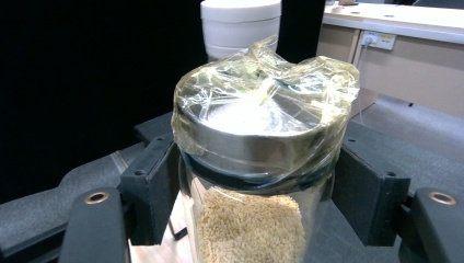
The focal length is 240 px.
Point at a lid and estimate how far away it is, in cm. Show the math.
Position in the image: (231, 11)
Edges: (201, 11), (280, 11)
Size in pixels = 280 - 201 = 79 px
True size ≈ 5.4 cm
Distance = focal length * true size / size in pixels = 240 * 5.4 / 79 = 16.4 cm
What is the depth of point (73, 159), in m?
1.233
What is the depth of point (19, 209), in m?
1.168
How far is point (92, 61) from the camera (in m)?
1.057
